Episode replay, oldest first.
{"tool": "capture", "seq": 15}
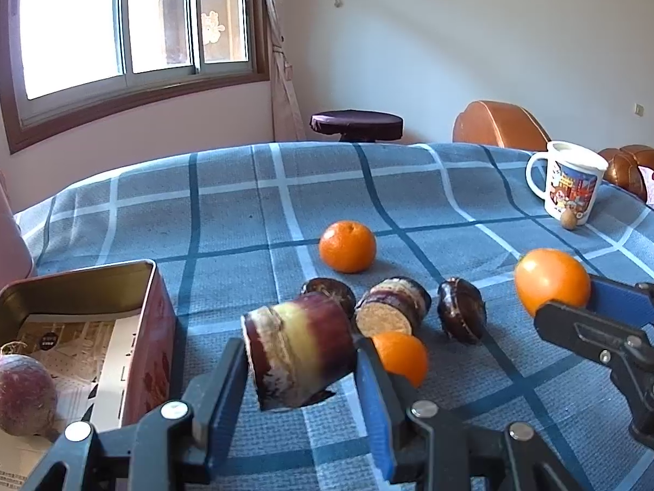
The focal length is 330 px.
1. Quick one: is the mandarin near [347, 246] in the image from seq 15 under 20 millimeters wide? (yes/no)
No
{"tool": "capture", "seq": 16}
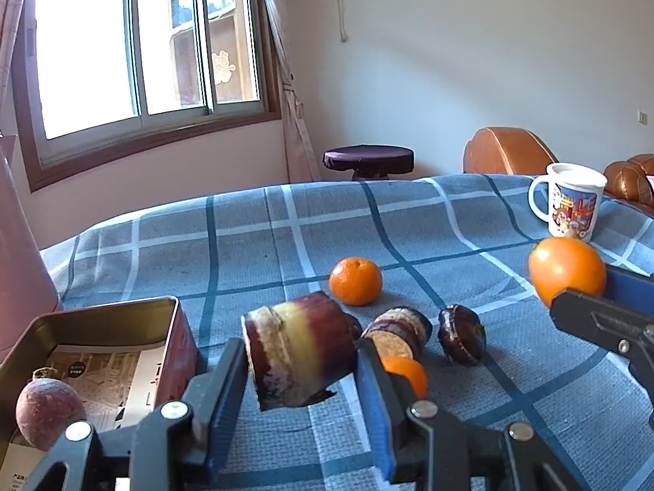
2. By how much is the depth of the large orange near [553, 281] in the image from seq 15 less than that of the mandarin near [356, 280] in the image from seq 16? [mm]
173
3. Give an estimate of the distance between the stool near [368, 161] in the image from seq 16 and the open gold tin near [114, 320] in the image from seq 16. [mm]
1918
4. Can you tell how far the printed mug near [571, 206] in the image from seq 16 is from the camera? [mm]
335
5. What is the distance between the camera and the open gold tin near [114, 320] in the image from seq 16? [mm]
243
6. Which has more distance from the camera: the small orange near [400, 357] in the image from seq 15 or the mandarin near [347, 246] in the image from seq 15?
mandarin
